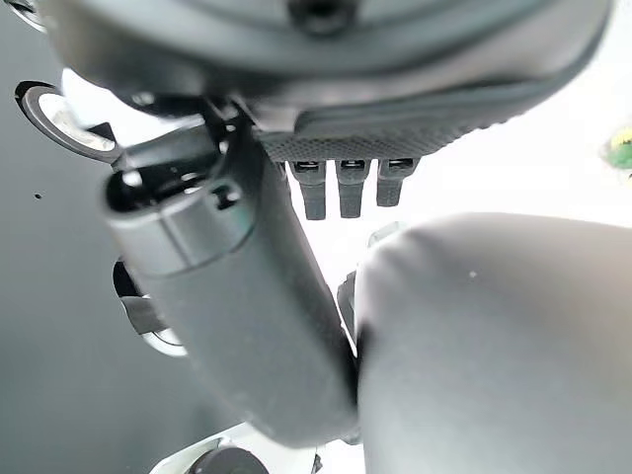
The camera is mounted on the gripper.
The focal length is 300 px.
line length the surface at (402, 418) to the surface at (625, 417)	46 mm
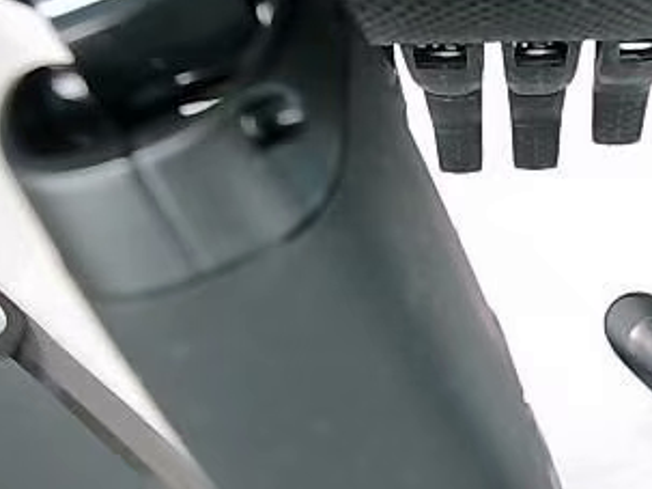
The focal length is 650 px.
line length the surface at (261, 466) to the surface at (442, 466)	21 mm
